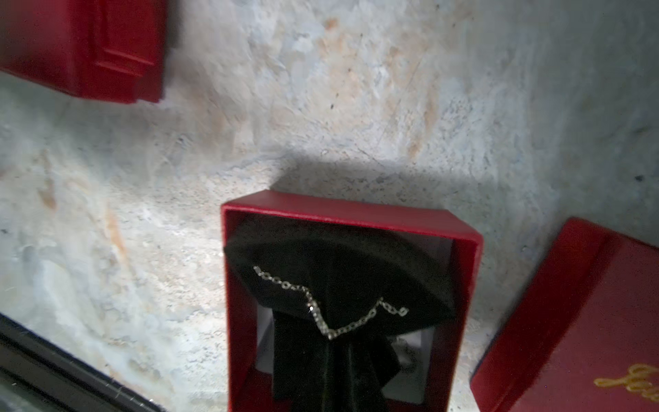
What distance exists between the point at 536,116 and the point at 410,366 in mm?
115

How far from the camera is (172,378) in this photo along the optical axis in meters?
0.14

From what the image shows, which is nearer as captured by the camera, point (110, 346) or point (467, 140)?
point (467, 140)

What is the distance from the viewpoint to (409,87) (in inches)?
3.47

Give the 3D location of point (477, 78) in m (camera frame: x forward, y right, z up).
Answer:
(0.084, 0.052, 0.042)

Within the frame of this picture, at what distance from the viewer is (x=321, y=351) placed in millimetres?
77

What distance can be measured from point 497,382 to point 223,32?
0.579ft

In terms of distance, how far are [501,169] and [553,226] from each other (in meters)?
0.03

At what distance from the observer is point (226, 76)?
97 mm

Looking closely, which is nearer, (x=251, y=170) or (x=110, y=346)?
(x=251, y=170)

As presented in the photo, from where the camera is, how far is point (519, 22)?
0.259 feet

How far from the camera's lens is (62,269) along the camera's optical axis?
134 mm

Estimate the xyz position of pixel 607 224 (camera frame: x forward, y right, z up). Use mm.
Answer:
(89, 104, -7)

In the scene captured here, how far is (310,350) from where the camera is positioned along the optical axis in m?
0.09

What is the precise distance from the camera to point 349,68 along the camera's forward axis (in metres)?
0.09

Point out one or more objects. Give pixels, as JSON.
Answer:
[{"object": "thin silver necklace", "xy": [285, 285]}]

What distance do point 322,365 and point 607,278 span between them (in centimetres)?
9.4

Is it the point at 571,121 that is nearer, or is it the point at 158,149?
the point at 571,121
